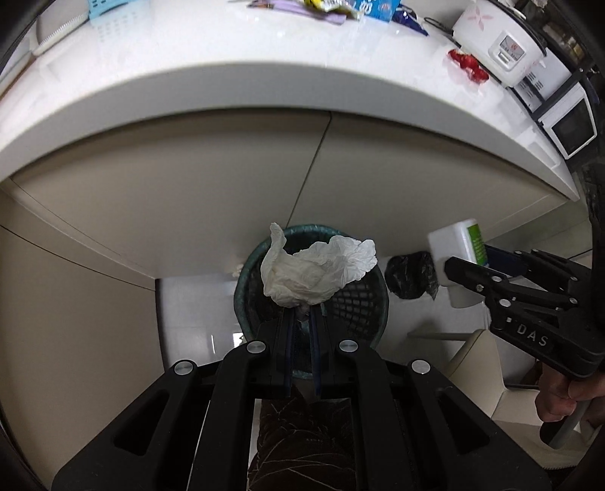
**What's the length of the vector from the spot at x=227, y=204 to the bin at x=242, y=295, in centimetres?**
14.7

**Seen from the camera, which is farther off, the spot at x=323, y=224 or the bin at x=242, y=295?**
spot at x=323, y=224

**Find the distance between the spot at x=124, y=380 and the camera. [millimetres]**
385

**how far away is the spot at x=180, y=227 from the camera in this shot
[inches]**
13.9

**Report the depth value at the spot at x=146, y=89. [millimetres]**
95

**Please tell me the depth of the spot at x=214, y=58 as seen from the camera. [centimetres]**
9.6

